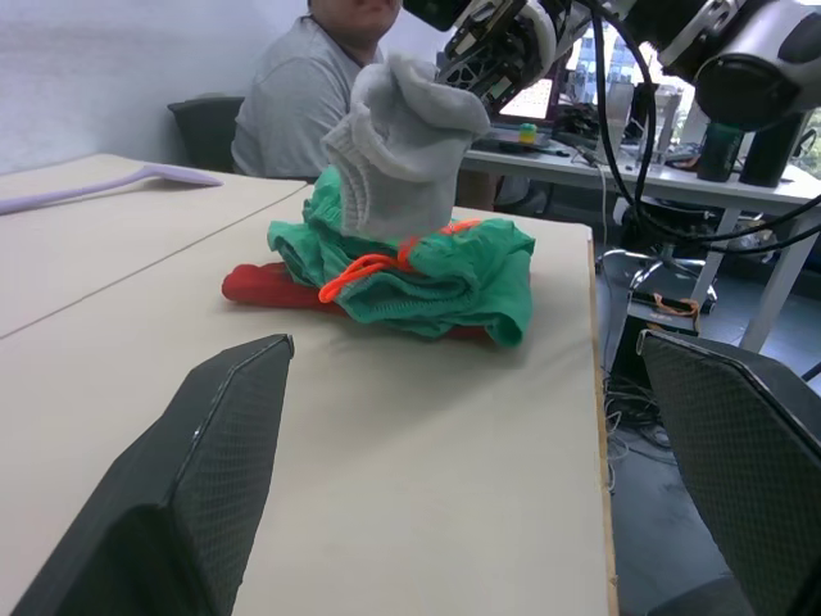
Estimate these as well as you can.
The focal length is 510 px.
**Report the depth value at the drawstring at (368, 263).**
About 13.9 inches.

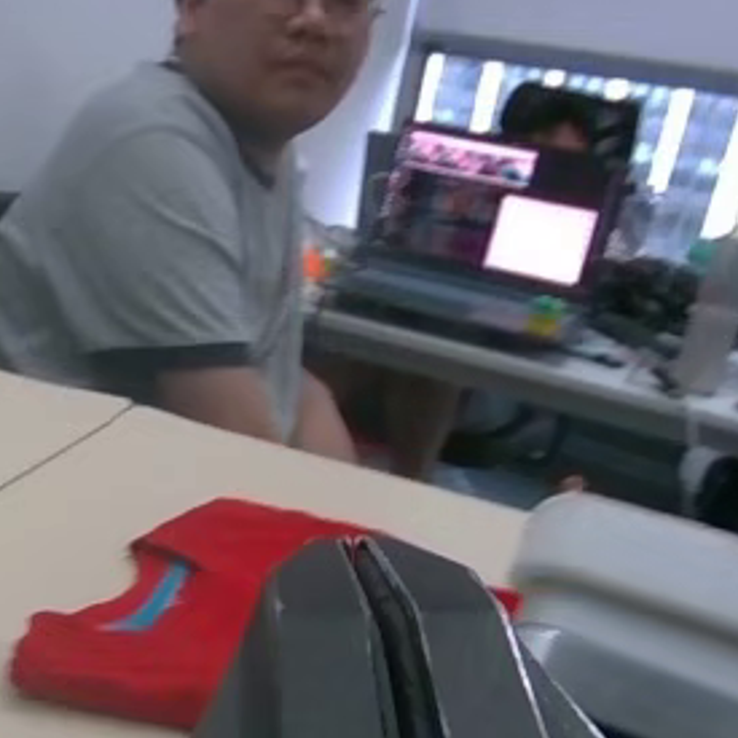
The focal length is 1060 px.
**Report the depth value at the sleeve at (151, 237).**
About 37.7 inches.

